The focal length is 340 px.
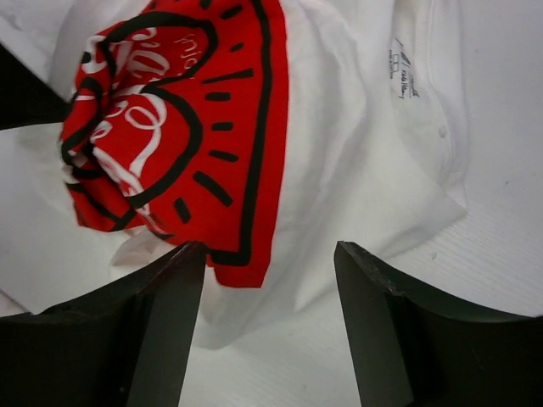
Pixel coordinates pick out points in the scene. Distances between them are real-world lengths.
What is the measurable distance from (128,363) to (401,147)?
20.3 centimetres

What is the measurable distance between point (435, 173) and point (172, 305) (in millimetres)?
191

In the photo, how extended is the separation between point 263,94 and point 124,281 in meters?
0.138

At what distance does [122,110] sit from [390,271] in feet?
0.594

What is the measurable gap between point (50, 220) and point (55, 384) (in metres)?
0.275

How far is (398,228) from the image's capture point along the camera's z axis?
212 millimetres

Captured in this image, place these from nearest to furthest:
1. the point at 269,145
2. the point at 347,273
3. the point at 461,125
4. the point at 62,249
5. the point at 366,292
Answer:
the point at 366,292 < the point at 347,273 < the point at 269,145 < the point at 461,125 < the point at 62,249

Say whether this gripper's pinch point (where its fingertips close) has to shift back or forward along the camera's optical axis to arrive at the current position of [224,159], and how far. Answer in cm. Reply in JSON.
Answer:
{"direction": "forward", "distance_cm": 4.3}

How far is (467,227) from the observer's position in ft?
0.739

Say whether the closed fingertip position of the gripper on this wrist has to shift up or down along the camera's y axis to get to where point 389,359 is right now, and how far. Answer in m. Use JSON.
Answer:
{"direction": "down", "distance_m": 0.018}

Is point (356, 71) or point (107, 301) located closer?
point (107, 301)

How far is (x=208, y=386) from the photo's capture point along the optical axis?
262 millimetres

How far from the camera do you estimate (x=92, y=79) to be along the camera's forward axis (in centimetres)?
20.4

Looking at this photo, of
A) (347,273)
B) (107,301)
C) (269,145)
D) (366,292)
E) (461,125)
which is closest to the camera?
(107,301)

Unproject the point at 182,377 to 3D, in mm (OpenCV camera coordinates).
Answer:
(-30, 62, 116)

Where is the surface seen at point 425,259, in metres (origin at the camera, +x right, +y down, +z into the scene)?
(0.109, 0.039, 0.230)

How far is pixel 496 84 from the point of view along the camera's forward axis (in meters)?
0.215

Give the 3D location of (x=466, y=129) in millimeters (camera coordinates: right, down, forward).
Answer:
(131, -48, 219)

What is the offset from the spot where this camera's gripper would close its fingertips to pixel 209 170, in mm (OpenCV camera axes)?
(-34, -39, 42)

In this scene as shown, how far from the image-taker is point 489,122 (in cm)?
21.9

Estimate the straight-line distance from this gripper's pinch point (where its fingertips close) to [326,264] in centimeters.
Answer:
9.3

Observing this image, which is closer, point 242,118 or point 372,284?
point 372,284

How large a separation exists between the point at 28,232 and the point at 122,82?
16.7 centimetres

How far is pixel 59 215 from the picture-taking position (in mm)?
282

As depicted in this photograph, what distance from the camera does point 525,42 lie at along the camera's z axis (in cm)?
21.3

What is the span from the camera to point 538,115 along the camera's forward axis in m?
0.215

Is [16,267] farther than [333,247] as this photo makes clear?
Yes
